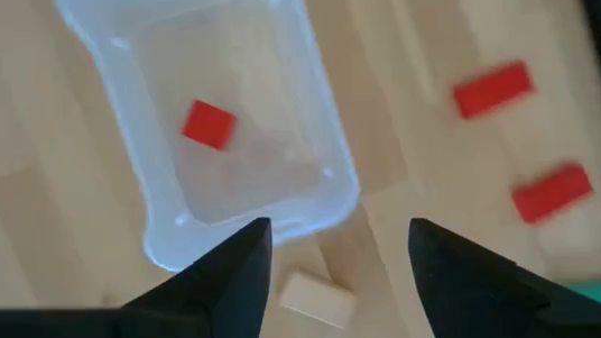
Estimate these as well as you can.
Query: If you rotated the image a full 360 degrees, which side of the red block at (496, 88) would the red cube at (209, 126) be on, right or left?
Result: left
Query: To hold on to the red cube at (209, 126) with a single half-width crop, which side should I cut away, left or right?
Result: right
